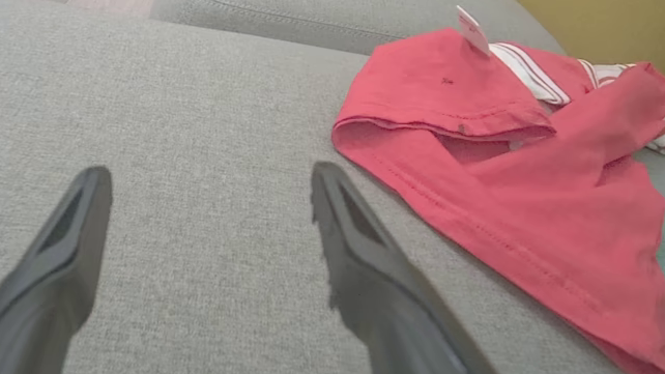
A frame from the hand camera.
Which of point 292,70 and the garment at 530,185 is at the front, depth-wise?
Of point 292,70 and the garment at 530,185, nearest the camera position is the garment at 530,185.
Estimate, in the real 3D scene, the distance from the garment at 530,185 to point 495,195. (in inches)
Measured in 3D, the distance from the garment at 530,185 to point 495,195 is 1.1 inches.
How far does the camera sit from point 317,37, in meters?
Point 317,37 lies at roughly 0.613 meters from the camera.
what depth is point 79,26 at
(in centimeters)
The z-distance from the camera to point 79,26 is 36.3 centimeters.
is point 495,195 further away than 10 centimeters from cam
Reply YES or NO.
YES
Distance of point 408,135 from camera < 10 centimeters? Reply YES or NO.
NO
